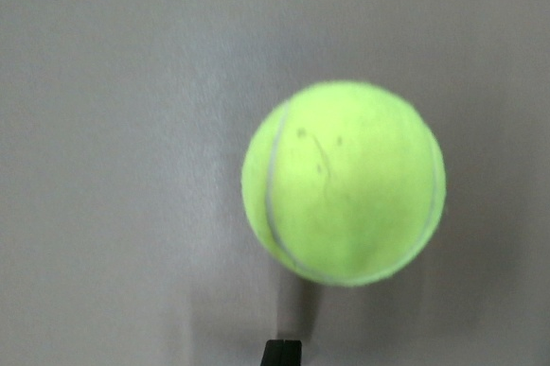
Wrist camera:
Prompt: Let's figure out how wide the tennis ball located at [344, 178] is.
Response: 5.6 cm.

Prompt: For this image, determine the depth of the tennis ball located at [344, 178].
Response: 9.3 cm.

